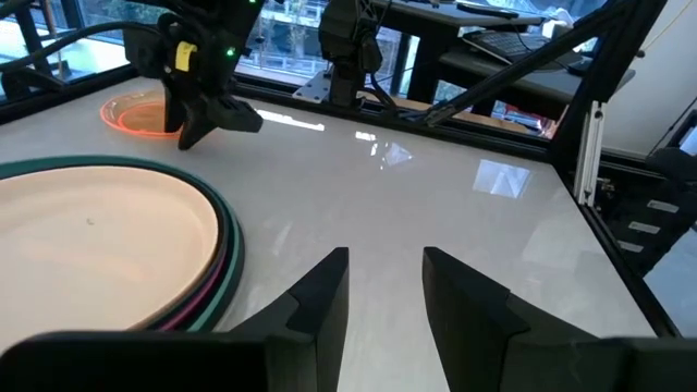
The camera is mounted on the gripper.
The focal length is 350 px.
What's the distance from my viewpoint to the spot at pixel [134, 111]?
49.3 centimetres

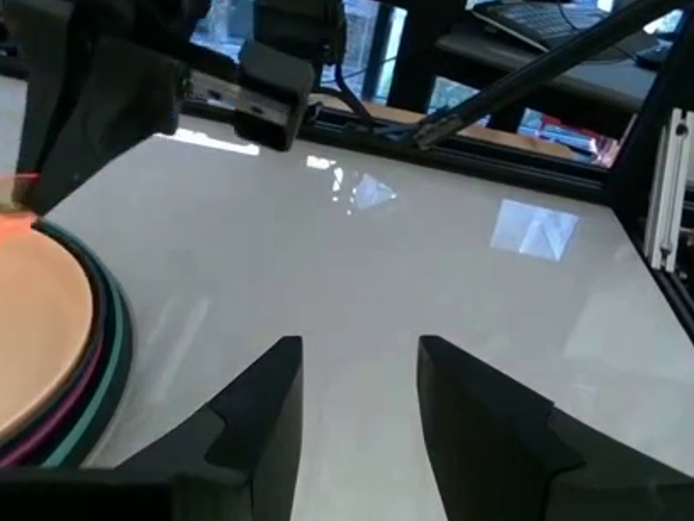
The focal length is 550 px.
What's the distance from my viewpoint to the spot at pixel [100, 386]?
22.7 centimetres

